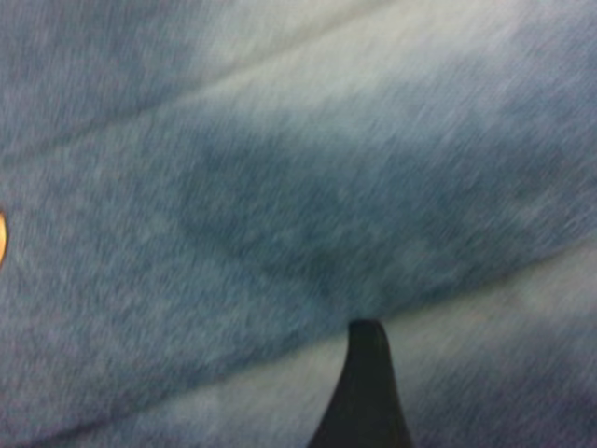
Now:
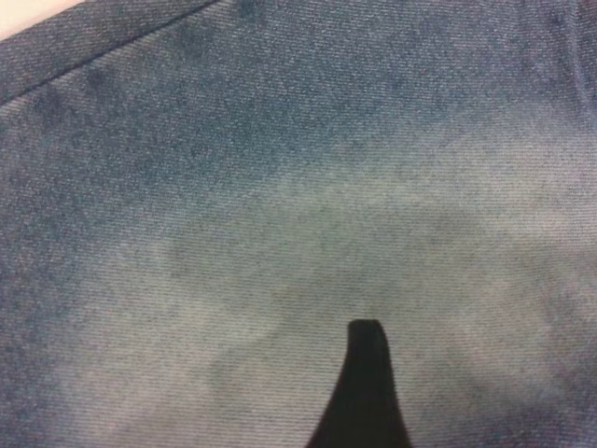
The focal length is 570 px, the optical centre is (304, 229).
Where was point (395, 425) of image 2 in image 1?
on the gripper
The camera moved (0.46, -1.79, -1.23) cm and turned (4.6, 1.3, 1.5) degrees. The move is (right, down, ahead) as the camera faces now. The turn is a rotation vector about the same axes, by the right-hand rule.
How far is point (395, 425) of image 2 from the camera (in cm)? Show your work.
Same point in image 1: it moves with the camera, so can't triangulate
Estimated depth ≈ 8.7 cm
